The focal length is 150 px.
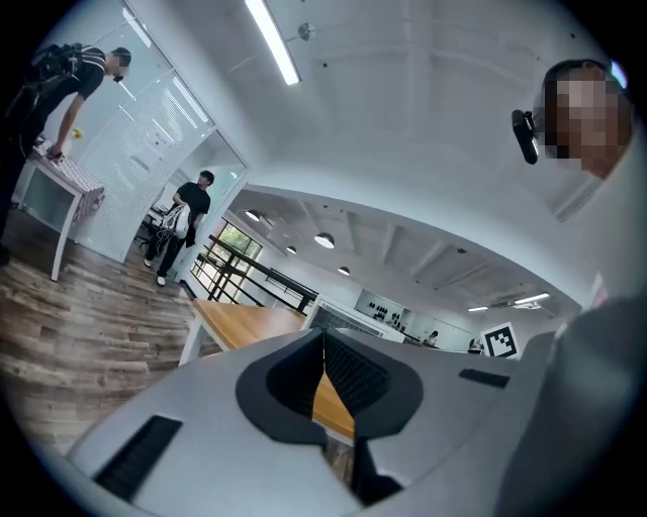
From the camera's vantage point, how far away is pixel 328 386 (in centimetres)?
43.5

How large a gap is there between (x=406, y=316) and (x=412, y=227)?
5244mm

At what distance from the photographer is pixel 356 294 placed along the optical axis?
19.887ft

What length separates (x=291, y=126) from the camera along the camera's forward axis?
2485 millimetres

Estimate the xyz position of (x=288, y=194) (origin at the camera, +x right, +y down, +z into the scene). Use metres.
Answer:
(-0.532, -0.972, 2.310)

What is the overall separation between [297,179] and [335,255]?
477.3 centimetres

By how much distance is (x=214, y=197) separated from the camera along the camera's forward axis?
89.93 inches

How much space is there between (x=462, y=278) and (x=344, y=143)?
515.2 cm

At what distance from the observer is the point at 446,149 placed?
1.756 meters

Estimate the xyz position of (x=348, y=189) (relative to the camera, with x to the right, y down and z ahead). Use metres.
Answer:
(0.340, -0.859, 1.880)

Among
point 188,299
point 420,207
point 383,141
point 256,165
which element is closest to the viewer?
point 420,207

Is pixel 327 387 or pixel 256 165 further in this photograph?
pixel 256 165

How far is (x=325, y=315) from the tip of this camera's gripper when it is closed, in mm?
611

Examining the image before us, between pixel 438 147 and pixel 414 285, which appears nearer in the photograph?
pixel 438 147

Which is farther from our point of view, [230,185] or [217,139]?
[230,185]

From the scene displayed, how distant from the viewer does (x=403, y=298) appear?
548.0 centimetres

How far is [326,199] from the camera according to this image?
1.974 meters

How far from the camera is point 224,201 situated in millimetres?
2307

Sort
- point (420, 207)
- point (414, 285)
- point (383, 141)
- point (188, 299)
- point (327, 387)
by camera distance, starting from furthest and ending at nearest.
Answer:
point (414, 285) → point (383, 141) → point (188, 299) → point (420, 207) → point (327, 387)

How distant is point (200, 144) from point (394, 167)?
2.980m

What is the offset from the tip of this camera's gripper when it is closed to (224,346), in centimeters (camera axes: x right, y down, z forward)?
(-33.7, 25.9, 31.1)

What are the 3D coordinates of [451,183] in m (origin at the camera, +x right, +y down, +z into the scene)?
(1.696, -0.947, 1.540)

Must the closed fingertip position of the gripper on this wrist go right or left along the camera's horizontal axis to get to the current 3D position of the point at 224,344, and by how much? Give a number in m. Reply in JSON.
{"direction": "left", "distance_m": 0.335}

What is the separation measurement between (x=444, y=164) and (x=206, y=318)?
2965 millimetres

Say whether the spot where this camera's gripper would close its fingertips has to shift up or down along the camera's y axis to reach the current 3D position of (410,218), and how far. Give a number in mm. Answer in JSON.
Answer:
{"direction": "up", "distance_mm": 454}

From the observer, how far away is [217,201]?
7.415 feet

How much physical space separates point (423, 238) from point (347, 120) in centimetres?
357.3
